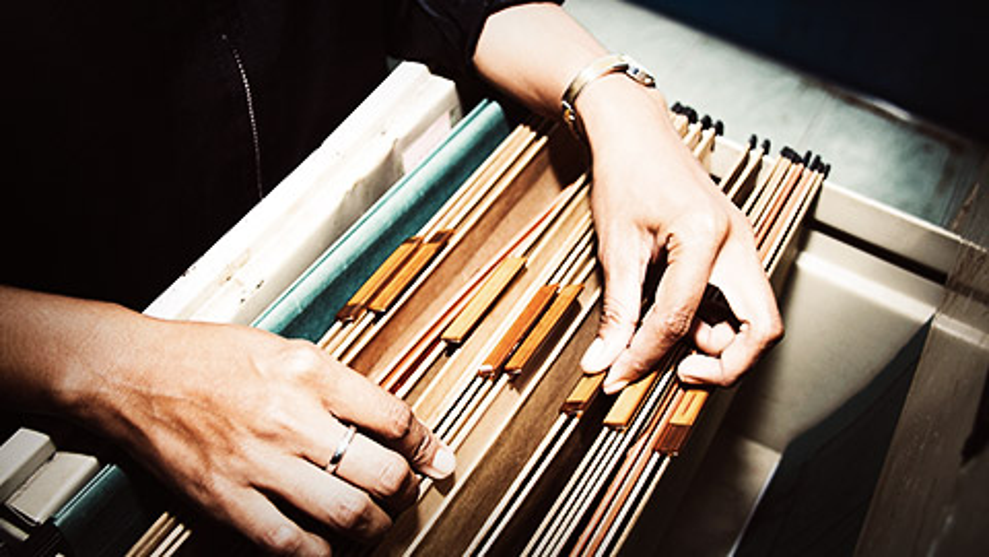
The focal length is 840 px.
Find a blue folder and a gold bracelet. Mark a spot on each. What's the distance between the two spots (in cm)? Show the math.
Blue folder: pixel (384, 227), depth ≈ 49.5 cm
Gold bracelet: pixel (598, 73), depth ≈ 52.0 cm
Difference in the image plane ≈ 16.2 cm
Depth difference = 52.0 - 49.5 = 2.5 cm
Distance = √(difference in the image plane² + depth difference²) = √(16.2² + 2.5²) = 16.4 cm
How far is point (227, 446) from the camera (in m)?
0.384
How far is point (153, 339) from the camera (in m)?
0.394
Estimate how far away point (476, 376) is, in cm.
41.4
